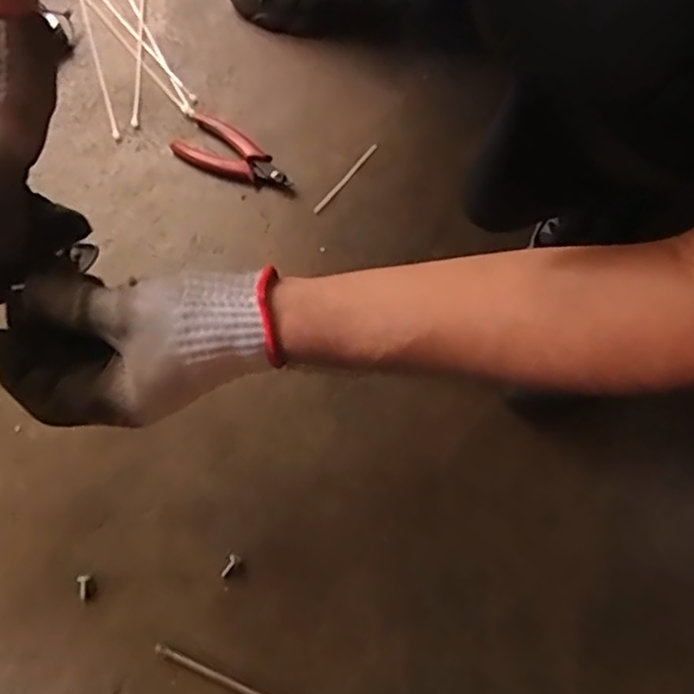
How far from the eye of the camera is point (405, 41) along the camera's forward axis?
644 mm

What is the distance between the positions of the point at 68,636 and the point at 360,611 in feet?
0.662

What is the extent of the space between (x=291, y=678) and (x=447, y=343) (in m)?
0.265

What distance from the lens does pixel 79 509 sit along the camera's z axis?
0.467 meters

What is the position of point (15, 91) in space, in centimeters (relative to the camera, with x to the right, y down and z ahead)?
(-15.2, -11.7, 28.9)

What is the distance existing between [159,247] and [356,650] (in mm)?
367

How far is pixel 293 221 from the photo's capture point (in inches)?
22.40

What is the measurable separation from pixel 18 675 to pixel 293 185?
0.438m

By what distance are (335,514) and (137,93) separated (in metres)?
0.461

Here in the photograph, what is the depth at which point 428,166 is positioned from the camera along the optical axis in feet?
1.933

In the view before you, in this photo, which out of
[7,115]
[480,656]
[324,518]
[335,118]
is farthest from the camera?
[335,118]

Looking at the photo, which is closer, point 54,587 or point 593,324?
point 593,324

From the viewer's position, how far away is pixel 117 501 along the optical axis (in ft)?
1.540

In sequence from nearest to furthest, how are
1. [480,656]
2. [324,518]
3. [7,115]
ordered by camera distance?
[7,115] < [480,656] < [324,518]

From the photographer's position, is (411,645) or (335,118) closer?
(411,645)

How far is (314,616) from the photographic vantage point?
43.6cm

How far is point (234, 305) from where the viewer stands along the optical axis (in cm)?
31.0

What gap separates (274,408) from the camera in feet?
1.623

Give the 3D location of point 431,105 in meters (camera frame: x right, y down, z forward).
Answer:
(0.084, -0.240, 0.625)

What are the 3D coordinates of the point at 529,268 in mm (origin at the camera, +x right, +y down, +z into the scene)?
(91, -39, 315)

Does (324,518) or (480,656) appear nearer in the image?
(480,656)

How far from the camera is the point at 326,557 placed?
0.449 m

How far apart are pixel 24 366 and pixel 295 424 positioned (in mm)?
215
